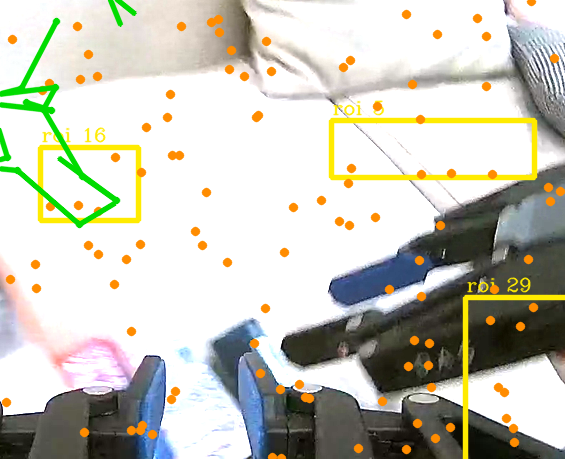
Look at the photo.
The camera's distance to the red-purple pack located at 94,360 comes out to 28 cm.
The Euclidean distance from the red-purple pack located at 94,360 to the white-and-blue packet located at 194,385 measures 6 cm.
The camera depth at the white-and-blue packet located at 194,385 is 28 cm.
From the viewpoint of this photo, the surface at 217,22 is 53 cm away.
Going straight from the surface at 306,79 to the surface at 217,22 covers 11 cm.
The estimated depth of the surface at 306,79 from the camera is 51 cm.
